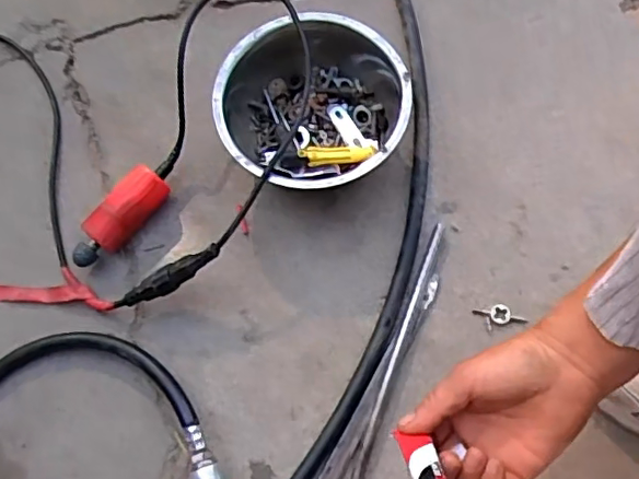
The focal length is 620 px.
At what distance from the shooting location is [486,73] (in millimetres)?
668

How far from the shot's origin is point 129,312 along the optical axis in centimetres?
60.1

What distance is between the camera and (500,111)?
65.5 centimetres

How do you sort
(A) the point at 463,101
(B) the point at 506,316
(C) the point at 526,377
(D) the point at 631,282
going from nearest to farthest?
(D) the point at 631,282, (C) the point at 526,377, (B) the point at 506,316, (A) the point at 463,101

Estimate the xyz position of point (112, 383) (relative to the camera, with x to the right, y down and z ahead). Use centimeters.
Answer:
(-19.9, 13.8, 59.1)

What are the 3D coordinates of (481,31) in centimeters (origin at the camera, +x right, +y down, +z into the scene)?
(18.1, -23.2, 68.5)

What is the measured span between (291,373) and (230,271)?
119mm

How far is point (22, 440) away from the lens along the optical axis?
575mm

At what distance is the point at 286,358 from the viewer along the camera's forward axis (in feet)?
1.920

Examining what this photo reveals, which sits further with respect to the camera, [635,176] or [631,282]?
[635,176]

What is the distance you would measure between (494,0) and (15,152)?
55.7 cm

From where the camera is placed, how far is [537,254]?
1.985 ft

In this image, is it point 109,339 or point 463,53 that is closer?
point 109,339

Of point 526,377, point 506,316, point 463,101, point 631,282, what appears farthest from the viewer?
point 463,101

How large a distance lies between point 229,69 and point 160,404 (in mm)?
324

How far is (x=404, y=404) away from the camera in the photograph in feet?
1.848

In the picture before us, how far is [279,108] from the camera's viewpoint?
0.647 m

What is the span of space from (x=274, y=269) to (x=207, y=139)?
6.36 inches

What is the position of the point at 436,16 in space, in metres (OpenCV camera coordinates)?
(0.130, -0.248, 0.686)

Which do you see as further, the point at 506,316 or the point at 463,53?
the point at 463,53

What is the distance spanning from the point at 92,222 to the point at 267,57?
24.2 centimetres

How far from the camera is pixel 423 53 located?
66.8 centimetres

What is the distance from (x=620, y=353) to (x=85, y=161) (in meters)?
0.539
